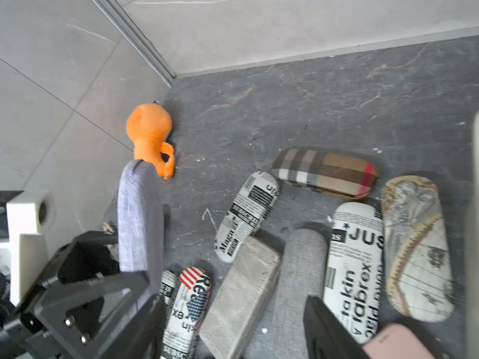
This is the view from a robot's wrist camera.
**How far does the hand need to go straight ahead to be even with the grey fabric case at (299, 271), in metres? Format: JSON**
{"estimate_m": 0.168}

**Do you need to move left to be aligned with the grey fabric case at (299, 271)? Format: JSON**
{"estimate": false}

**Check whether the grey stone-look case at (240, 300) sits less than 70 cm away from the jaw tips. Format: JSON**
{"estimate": true}

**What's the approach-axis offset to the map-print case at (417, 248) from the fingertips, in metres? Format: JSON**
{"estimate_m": 0.141}

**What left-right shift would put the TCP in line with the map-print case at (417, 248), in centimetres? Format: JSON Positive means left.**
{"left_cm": -20.1}

